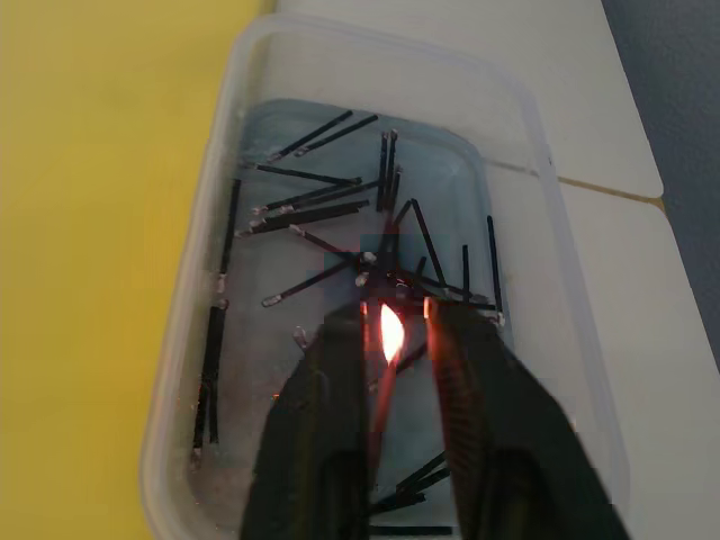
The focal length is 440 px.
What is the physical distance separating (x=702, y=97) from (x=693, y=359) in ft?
0.834

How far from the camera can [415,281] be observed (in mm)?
196

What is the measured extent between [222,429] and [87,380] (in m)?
0.049

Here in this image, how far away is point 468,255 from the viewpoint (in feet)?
0.704

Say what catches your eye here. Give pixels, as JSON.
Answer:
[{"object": "clear plastic tub", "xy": [215, 339]}, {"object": "burning match", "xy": [385, 372]}]

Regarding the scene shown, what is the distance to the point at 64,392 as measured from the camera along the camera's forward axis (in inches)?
5.72

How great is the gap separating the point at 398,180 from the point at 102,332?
147mm

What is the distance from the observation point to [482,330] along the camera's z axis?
8.2 centimetres

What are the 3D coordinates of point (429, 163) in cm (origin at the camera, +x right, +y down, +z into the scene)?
(3.7, -5.3, 23.3)

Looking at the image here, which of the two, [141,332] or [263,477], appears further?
[141,332]

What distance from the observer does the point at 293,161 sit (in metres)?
0.211

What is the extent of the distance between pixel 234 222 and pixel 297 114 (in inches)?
2.82

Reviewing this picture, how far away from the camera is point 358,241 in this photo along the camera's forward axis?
20.1 cm

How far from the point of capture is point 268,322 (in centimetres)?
17.4

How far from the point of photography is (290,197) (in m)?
0.202

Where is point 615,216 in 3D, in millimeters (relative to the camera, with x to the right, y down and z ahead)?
(168, -31, 284)

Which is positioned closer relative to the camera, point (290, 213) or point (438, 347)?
point (438, 347)

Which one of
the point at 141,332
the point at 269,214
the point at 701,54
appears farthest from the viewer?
the point at 701,54
